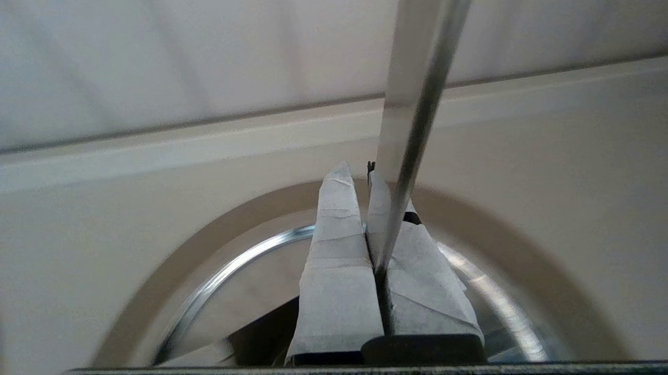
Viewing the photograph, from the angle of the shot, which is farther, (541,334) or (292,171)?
(292,171)

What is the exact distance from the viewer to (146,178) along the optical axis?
0.283m

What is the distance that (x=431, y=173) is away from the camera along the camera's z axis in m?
0.271

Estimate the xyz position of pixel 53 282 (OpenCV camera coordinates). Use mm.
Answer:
(-199, 66, 233)

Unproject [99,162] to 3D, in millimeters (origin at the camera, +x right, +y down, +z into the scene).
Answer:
(-198, -22, 279)

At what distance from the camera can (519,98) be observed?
0.294 metres

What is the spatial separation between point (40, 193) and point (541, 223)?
40.1 cm

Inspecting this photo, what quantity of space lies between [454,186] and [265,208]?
146mm

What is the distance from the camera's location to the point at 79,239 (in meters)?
0.252

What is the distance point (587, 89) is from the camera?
0.298 m

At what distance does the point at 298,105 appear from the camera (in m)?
0.301

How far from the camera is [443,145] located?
0.289m

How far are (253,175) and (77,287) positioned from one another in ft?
0.473

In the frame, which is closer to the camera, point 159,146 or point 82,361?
point 82,361

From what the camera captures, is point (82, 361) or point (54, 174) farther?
point (54, 174)

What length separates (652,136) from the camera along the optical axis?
0.917 feet

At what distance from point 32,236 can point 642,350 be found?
41.6 centimetres

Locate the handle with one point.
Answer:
[418, 103]
